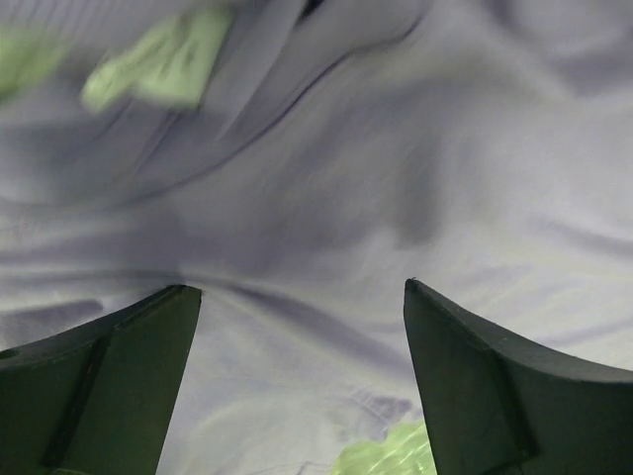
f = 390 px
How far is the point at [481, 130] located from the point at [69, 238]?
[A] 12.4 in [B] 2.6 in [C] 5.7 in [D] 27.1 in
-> [C]
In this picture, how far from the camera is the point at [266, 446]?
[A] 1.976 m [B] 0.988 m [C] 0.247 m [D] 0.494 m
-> [C]
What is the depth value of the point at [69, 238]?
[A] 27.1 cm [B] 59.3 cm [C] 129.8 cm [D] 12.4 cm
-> [D]
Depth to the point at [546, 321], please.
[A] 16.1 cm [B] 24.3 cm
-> [B]
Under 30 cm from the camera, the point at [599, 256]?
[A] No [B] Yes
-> [B]
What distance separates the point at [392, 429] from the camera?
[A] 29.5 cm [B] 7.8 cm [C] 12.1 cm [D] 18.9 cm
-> [A]
